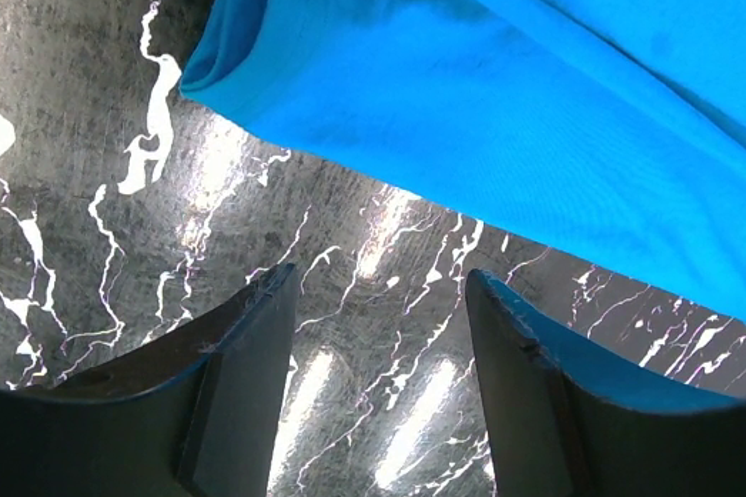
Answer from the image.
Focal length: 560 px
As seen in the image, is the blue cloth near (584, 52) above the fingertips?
yes

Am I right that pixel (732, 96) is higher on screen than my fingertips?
yes

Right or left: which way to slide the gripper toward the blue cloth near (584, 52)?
right

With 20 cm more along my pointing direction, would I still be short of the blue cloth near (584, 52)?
no

